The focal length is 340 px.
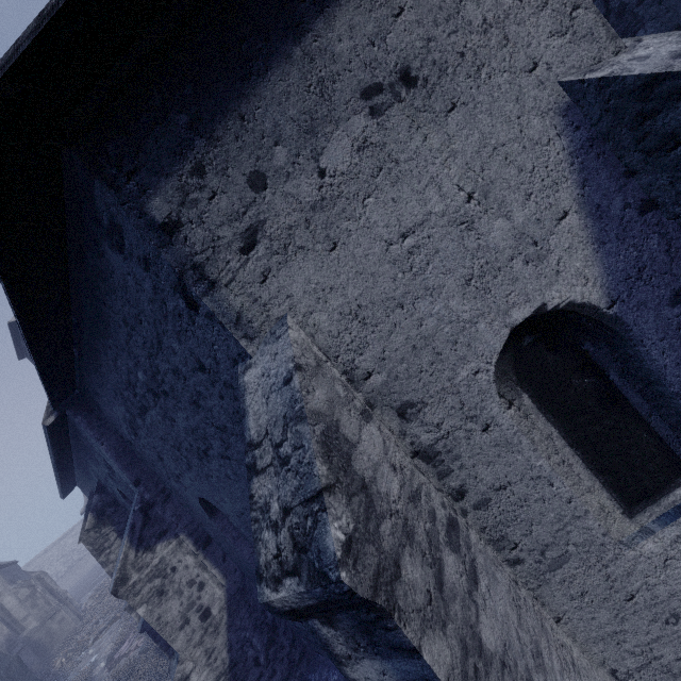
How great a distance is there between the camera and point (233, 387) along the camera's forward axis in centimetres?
310

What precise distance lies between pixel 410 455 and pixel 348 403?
2.38 feet

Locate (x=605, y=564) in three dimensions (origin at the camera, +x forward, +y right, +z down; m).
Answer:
(2.65, 2.07, 1.75)

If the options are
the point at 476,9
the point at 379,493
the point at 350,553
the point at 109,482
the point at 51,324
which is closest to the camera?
the point at 350,553

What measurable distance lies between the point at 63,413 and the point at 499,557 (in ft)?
25.7

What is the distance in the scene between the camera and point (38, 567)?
65938 mm

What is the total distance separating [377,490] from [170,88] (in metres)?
3.12

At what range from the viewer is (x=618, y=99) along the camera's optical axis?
6.98 feet

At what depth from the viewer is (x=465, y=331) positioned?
2.53 meters

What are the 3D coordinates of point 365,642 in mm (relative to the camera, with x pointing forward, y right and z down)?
(1752, 129, 1552)

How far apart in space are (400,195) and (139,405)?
470 cm

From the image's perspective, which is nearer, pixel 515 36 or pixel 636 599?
pixel 515 36

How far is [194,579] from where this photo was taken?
21.8 ft

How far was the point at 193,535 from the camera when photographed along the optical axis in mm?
6883

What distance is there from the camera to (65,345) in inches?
199

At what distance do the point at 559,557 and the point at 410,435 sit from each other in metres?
1.52

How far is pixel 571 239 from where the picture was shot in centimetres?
240

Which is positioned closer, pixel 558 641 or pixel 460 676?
pixel 460 676

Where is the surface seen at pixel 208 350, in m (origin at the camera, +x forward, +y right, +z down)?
(3.00, -1.17, 0.09)

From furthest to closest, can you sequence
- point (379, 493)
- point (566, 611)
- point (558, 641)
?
point (566, 611)
point (558, 641)
point (379, 493)

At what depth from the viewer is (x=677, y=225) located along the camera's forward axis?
2342mm

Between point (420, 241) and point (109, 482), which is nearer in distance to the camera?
point (420, 241)

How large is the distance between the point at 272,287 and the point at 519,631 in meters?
2.90
